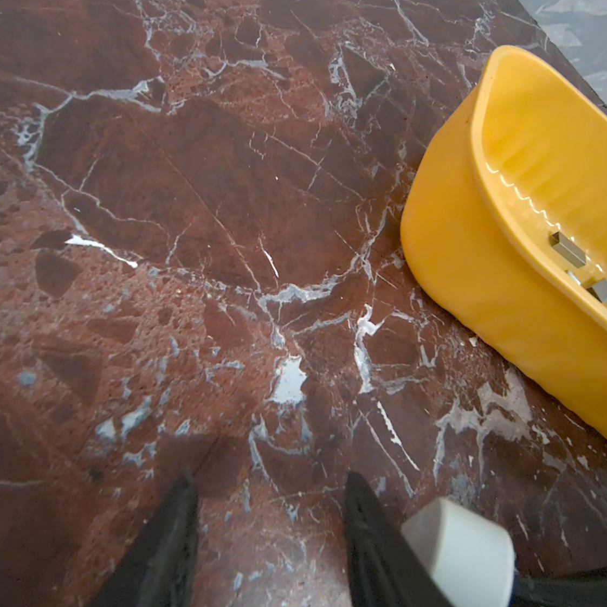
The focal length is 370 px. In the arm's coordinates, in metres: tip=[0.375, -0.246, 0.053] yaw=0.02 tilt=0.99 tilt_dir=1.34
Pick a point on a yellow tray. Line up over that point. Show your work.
Yellow tray: pixel (484, 277)
Going straight down, the gripper lands at: (224, 494)
Offset right in the picture ≈ 0.106 m
Offset up in the picture ≈ 0.081 m
Picture right, in the arm's axes = (cos(yaw), sin(yaw)) = (cos(0.02), sin(0.02)) = (1.000, 0.020)
Picture up, in the arm's axes = (-sin(yaw), cos(yaw)) = (-0.020, 1.000)
Move = offset right × picture right + offset up × picture up = 0.106 × (1.000, 0.020) + 0.081 × (-0.020, 1.000) = (0.104, 0.083) m
Target = tip + move = (0.375, -0.246) + (0.104, 0.083) = (0.479, -0.163) m
Distance to move = √(0.104² + 0.083²) = 0.133 m
Lined up before moving (within 0.02 m)? 0.133 ≥ 0.02, so no
